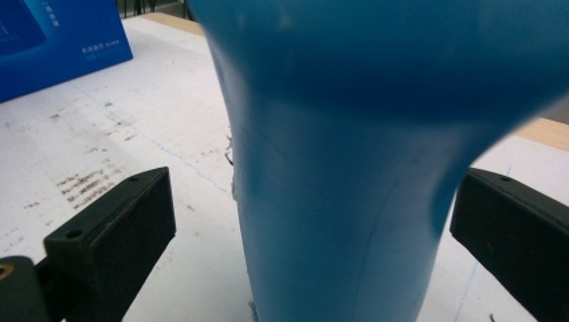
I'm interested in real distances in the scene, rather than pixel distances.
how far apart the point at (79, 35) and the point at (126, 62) 6.2 cm
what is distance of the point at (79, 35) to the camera 35.1 cm
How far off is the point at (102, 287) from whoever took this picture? 6.0 cm
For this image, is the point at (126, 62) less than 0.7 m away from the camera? yep
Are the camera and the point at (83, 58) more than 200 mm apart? yep
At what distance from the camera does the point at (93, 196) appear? 21.0 cm
